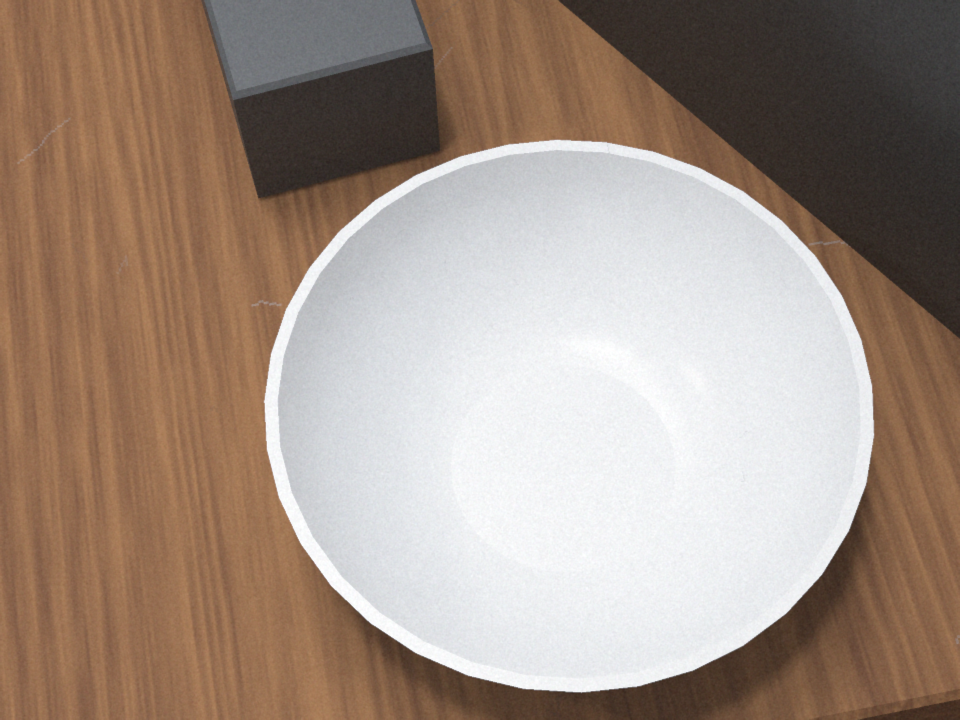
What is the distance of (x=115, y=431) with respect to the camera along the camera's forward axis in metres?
0.45

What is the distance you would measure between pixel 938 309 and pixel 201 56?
0.734ft

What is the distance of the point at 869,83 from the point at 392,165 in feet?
0.46

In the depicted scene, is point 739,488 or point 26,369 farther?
point 26,369

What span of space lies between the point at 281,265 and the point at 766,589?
0.539 feet

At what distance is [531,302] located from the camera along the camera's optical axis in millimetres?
448

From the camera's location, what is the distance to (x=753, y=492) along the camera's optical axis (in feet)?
1.38

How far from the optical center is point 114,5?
1.665ft

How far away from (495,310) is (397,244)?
0.04 meters

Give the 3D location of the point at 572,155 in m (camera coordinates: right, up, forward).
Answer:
(0.023, 0.052, 0.427)

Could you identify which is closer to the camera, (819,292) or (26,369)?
(819,292)

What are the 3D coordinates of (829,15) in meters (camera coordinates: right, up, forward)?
(0.084, 0.083, 0.404)

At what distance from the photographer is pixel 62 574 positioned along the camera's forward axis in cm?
42.7

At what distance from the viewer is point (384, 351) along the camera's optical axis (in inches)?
17.07

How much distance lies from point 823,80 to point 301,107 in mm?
135

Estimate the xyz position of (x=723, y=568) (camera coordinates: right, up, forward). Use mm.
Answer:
(59, -51, 409)

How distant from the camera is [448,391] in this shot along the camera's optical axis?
44.3 centimetres

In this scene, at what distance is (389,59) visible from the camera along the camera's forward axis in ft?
1.43

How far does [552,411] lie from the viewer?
44.0cm

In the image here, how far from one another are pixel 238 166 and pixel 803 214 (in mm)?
160
